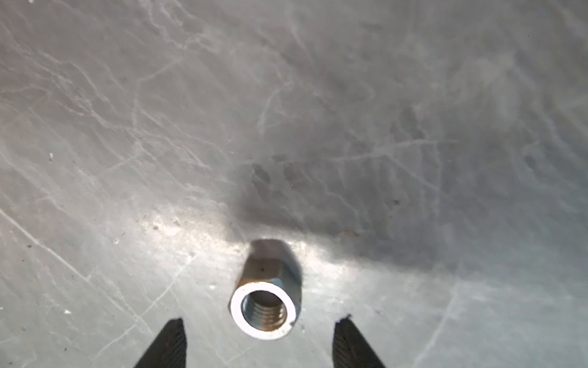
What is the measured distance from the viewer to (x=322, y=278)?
123mm

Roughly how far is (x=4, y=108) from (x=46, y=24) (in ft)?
0.121

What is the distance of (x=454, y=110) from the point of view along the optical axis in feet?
0.333

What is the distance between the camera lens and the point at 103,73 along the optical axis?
0.336 feet

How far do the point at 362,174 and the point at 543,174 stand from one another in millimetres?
54

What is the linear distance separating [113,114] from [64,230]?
5.5 cm

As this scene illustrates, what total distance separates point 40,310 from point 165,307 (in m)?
0.064

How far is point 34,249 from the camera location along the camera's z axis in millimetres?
128

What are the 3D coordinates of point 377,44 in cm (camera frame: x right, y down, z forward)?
(2.5, -4.0, 9.6)

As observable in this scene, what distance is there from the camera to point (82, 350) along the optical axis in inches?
5.68

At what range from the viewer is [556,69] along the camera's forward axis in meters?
0.097

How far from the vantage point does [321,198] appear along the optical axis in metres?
0.113

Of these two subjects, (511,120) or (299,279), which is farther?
(299,279)

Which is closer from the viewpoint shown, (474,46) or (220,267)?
(474,46)

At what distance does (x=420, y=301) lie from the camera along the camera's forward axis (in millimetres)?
124

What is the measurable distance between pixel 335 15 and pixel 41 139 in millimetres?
117

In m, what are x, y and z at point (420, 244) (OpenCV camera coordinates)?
(0.043, 0.019, 0.117)

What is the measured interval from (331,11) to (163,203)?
0.284ft

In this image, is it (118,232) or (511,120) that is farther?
(118,232)

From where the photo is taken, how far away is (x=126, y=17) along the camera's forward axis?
0.315 ft

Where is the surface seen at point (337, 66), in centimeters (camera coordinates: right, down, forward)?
(1.3, -3.5, 9.9)
